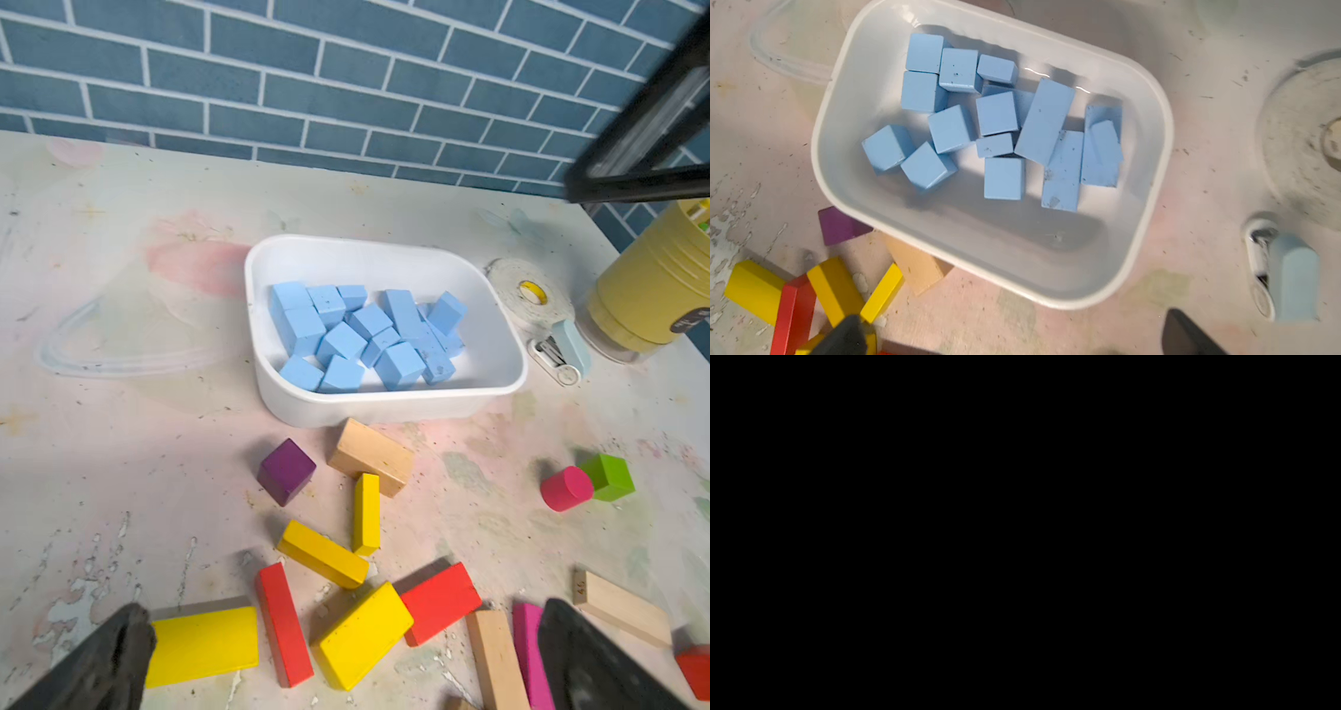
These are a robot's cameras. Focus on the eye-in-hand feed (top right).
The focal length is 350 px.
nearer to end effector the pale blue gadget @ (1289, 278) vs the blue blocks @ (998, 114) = The blue blocks
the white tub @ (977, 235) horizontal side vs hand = Left
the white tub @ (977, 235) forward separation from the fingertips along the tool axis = 6 in
